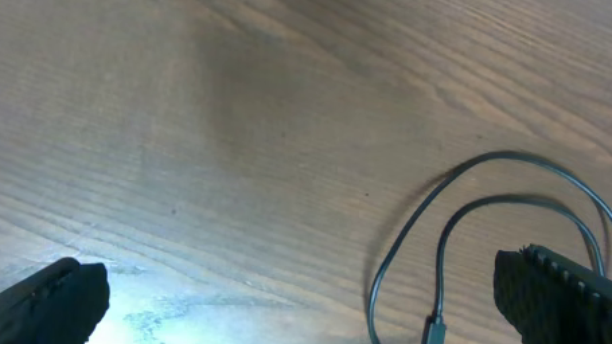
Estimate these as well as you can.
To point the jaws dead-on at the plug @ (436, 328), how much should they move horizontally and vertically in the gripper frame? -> 10.6 centimeters to the right and 21.6 centimeters down.
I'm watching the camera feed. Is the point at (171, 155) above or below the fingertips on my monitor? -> Above.
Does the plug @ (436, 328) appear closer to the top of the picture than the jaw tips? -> No.
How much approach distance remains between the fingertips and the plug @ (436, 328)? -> ~15.8 centimeters.
